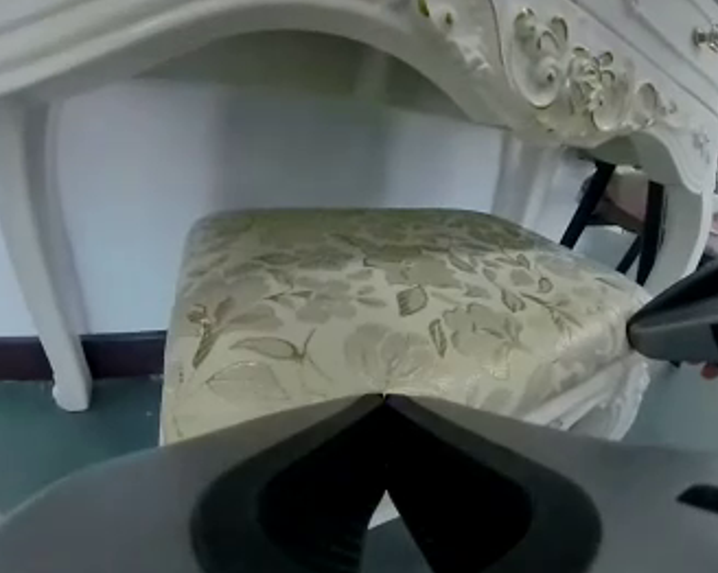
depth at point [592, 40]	5.5 inches
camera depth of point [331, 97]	19.8 inches
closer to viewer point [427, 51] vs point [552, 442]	point [552, 442]
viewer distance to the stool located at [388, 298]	6.0 inches
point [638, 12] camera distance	5.7 inches
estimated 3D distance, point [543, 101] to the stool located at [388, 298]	5.4 inches
